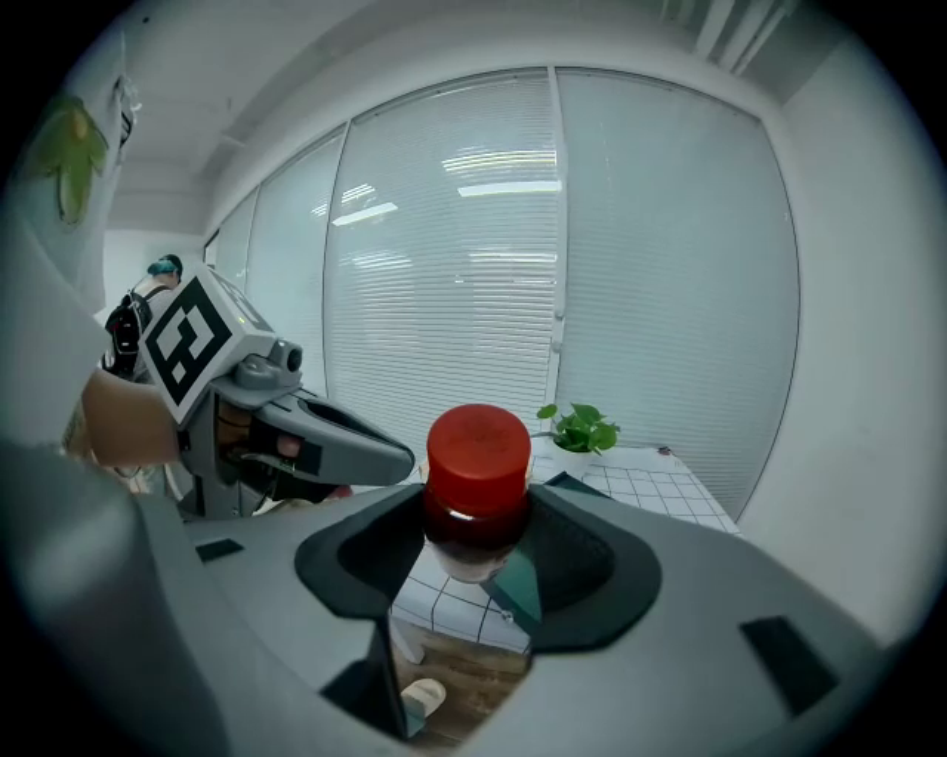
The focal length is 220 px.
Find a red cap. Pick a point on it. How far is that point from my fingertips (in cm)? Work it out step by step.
Where the fingertips would meet: at (461, 483), depth ≈ 10.7 cm
Red cap: at (478, 445), depth ≈ 7.8 cm
Forward = object depth - fingertip depth = 7.8 - 10.7 = -2.9 cm
Right of the fingertips ≈ 0.8 cm
Down from the fingertips ≈ -2.9 cm
Total distance = sqrt(forward^2 + right^2 + down^2) = sqrt((-2.9)^2 + 0.8^2 + (-2.9)^2) = 4.2 cm
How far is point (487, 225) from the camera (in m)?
0.70
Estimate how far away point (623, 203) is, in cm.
54.9
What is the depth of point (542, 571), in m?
0.08
